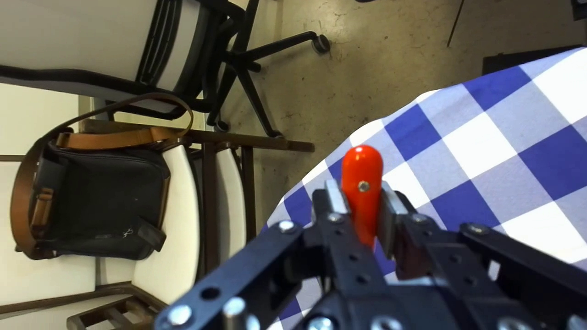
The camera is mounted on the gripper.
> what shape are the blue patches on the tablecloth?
they're roughly square, laid out in a check pattern.
> How far into the scene is the spot at pixel (362, 200), counting from the camera?
15.7cm
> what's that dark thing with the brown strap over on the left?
it's a bag sitting on a chair.
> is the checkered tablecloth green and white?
no, it's blue and white
